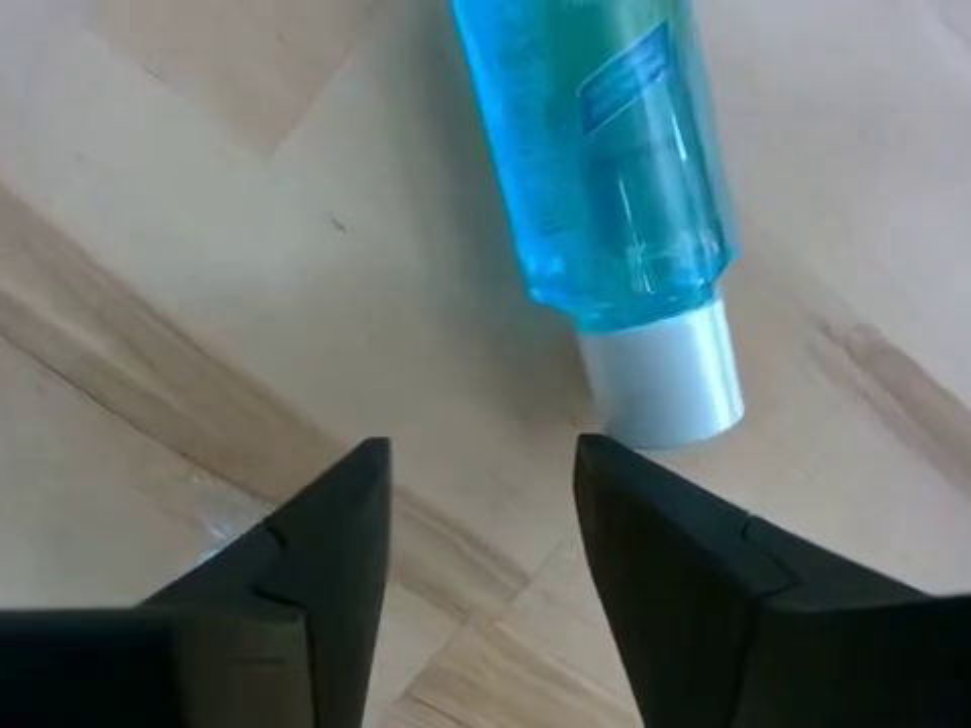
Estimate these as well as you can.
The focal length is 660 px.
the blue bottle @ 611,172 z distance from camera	94 mm
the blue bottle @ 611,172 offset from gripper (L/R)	right 15 mm
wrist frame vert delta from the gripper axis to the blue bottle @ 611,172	up 48 mm
